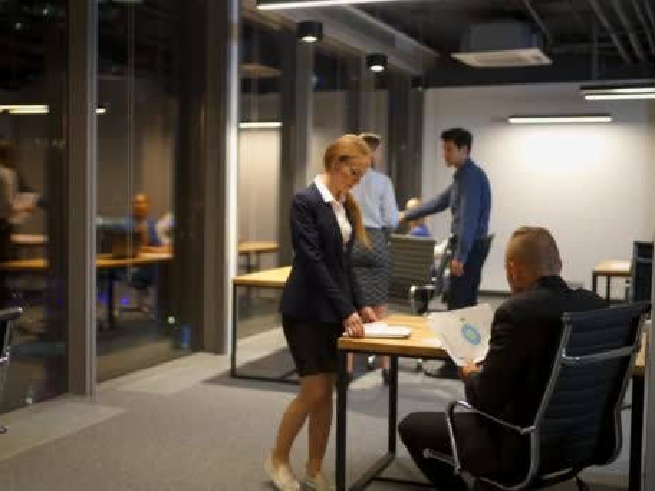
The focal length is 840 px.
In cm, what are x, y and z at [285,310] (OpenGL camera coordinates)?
(-17, -27, -346)

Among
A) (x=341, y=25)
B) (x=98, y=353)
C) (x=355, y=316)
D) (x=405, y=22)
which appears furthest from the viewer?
(x=405, y=22)

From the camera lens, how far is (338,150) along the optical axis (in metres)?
3.49

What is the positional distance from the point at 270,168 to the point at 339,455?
4.56 meters

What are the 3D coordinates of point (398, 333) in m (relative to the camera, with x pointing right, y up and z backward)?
(0.28, -0.35, -3.29)

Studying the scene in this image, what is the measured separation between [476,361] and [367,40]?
278 inches

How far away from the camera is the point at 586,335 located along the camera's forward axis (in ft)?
8.44

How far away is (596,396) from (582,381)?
0.13 m

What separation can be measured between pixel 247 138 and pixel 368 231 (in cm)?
200

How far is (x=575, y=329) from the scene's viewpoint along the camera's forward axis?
2.54m

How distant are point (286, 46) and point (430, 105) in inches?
181

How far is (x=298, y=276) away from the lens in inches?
136

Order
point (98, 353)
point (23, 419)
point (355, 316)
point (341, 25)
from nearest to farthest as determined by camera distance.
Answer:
point (355, 316)
point (23, 419)
point (98, 353)
point (341, 25)

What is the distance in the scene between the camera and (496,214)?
38.2 ft

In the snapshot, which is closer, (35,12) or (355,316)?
(355,316)

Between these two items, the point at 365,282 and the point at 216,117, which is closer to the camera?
the point at 365,282

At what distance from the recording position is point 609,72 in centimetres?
1123

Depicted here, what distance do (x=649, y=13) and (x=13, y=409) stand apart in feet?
21.6

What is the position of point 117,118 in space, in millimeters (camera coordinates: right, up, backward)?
(-1431, 864, -5685)

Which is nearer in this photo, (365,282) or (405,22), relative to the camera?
(365,282)

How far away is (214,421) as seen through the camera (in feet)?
15.7

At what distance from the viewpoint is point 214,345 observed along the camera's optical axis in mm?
6721

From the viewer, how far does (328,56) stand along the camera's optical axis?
8907 mm
